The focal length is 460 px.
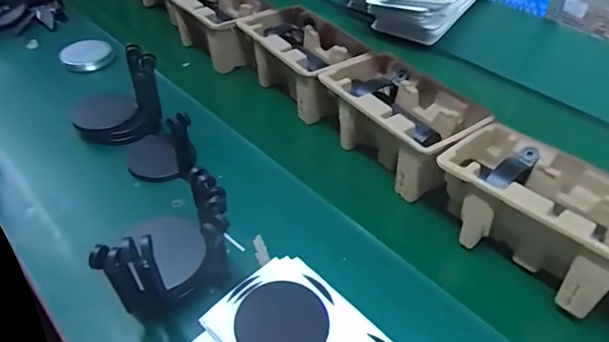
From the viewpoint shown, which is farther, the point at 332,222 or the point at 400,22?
the point at 400,22

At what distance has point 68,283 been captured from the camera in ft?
1.81

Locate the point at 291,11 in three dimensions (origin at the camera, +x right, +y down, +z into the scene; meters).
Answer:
(-0.024, -0.296, 0.849)

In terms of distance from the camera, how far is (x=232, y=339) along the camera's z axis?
1.512 ft

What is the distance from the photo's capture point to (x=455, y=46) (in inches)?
39.65

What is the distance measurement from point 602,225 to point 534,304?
12.3 centimetres

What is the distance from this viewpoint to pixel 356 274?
56.3cm

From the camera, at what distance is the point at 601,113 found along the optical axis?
2.800ft

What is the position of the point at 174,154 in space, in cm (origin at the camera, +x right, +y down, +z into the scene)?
(-19.4, -2.5, 68.0)

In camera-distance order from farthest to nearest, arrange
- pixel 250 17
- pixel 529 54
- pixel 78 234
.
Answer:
pixel 529 54 > pixel 250 17 > pixel 78 234

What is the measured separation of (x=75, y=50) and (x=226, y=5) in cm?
30.7

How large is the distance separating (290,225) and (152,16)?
0.75 metres

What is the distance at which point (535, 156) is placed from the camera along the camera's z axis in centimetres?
57.7

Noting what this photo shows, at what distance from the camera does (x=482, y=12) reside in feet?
3.83

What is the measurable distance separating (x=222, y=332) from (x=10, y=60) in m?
0.77

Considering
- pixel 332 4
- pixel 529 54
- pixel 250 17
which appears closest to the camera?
pixel 250 17

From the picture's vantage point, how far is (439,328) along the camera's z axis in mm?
510

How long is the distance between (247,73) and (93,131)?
0.31 meters

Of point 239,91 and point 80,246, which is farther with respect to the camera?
point 239,91

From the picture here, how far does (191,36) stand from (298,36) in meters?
0.25

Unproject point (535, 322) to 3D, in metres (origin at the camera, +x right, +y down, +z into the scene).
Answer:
(0.282, 0.186, 0.559)

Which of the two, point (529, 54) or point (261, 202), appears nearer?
point (261, 202)

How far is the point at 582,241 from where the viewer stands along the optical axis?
1.493ft
